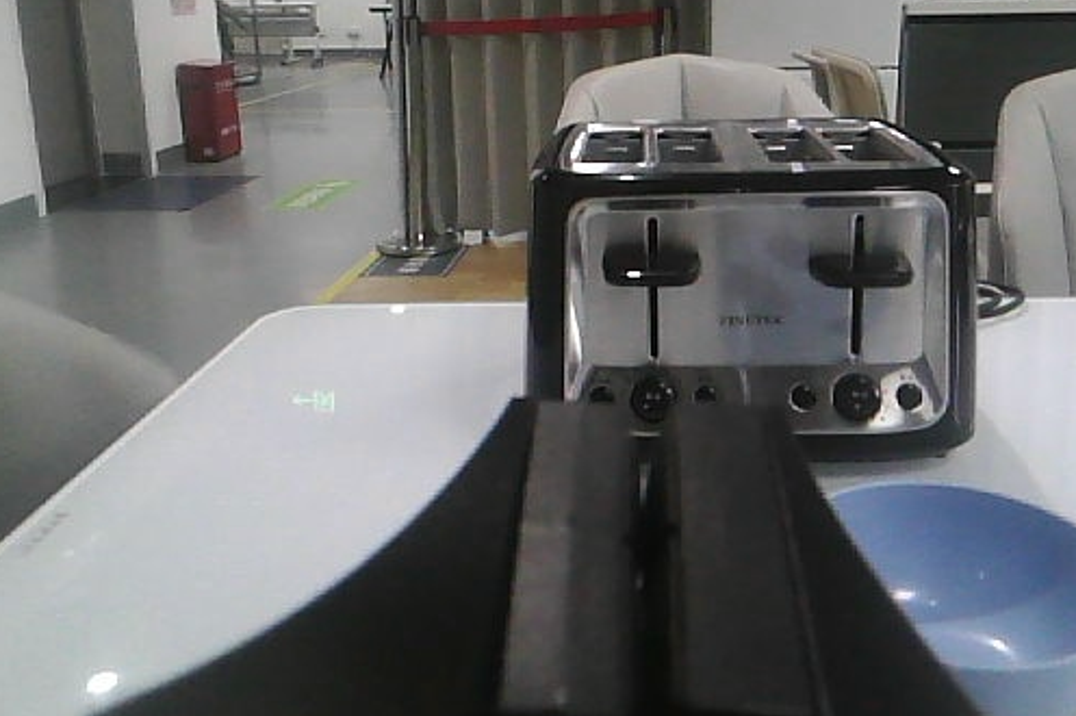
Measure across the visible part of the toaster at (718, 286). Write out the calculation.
Real size: about 25.1 cm
Edge pixels: (528, 286), (972, 286)
Size in the image = 972 - 528 = 444 px
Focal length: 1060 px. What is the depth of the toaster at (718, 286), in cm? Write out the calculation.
Depth = focal length * real size / size in the image = 1060 * 25.1 / 444 = 59.9 cm
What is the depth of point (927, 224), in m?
0.589
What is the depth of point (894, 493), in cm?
48.0
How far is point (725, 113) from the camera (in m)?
1.584
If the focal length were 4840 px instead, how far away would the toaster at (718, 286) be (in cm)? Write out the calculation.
Depth = focal length * real size / size in the image = 4840 * 25.1 / 444 = 273.6 cm
